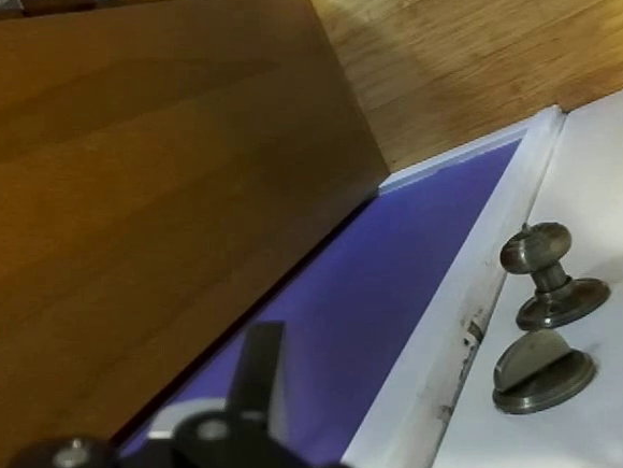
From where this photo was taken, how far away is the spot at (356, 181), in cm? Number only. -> 136.8
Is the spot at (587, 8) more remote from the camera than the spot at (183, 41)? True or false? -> True.
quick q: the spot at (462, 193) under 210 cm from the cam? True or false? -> True.
